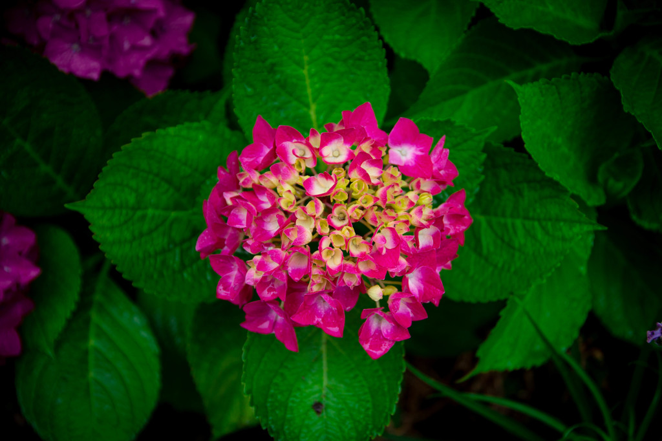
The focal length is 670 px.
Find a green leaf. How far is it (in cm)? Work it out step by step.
Pixel: (489, 76)
Edges: (409, 116), (562, 43)
Size in pixels = sqrt((562 - 409)^2 + (116 - 43)^2) = 170 px
Actual size: about 8.6 cm
Depth = focal length * actual size / size in pixels = 670 * 8.6 / 170 = 33.9 cm
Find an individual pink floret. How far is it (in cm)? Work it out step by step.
Pixel: (410, 149)
Edges: (397, 119), (421, 176)
Size in pixels = sqrt((421 - 397)^2 + (176 - 119)^2) = 62 px
Actual size: about 2.6 cm
Depth = focal length * actual size / size in pixels = 670 * 2.6 / 62 = 28.1 cm
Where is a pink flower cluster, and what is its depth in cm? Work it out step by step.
Pixel: (335, 227)
Edges: (196, 247), (466, 210)
Size in pixels = sqrt((466 - 196)^2 + (247 - 210)^2) = 273 px
Actual size: about 10.9 cm
Depth = focal length * actual size / size in pixels = 670 * 10.9 / 273 = 26.8 cm
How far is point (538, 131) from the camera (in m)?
0.302
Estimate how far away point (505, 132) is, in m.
0.337
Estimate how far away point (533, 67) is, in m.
0.344
